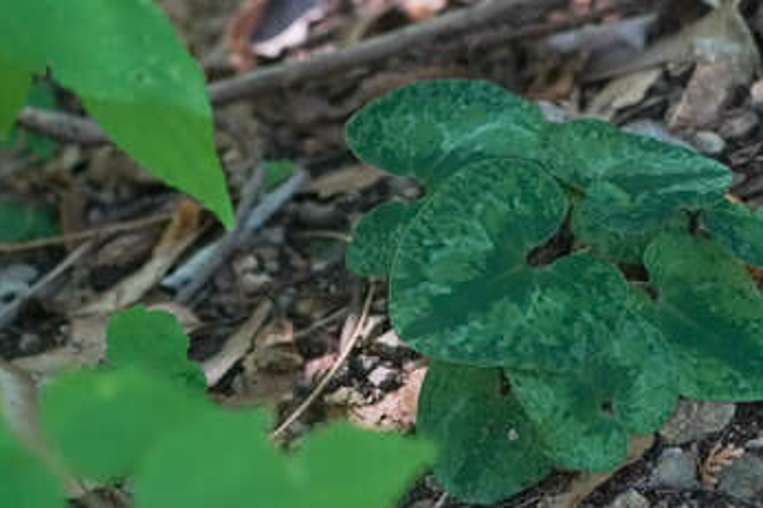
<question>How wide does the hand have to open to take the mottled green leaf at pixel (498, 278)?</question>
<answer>About 0.066 meters, judging by the image.</answer>
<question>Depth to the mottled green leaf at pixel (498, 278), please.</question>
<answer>Looks like 0.645 meters.</answer>
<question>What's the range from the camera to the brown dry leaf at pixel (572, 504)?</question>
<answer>I'd say 0.642 meters.</answer>
